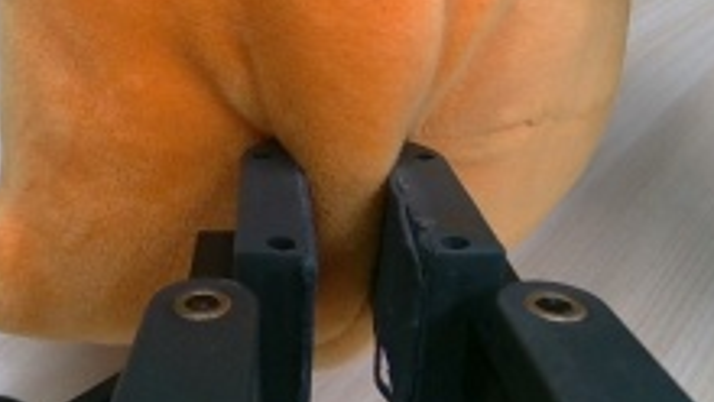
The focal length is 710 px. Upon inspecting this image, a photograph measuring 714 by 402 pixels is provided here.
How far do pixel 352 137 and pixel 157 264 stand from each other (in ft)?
0.118

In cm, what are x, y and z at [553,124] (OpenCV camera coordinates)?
(3.5, -1.4, 13.1)

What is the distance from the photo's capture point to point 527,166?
135 millimetres

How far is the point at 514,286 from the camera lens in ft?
0.252

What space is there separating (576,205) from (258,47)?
16.2 cm

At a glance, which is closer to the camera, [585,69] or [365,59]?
[365,59]

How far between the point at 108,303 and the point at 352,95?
50mm

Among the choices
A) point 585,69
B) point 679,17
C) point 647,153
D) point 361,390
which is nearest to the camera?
point 585,69

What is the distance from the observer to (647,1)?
31.8 cm

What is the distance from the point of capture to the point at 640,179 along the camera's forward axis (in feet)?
0.812

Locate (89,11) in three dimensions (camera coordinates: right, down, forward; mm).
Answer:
(-35, -25, 88)

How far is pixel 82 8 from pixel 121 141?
18mm

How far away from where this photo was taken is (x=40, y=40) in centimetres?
9.0

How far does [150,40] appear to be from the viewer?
90 mm

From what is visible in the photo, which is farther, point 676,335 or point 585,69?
point 676,335

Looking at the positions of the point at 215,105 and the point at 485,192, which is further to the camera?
the point at 485,192

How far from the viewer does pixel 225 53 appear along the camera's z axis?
9.1 cm

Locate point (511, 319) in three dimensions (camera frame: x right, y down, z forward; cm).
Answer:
(1.5, 1.1, 7.2)

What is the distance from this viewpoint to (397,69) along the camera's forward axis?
0.293 feet

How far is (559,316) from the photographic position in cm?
7.3

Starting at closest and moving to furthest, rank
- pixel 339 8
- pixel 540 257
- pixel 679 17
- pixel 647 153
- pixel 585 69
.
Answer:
pixel 339 8
pixel 585 69
pixel 540 257
pixel 647 153
pixel 679 17

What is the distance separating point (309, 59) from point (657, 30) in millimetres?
261
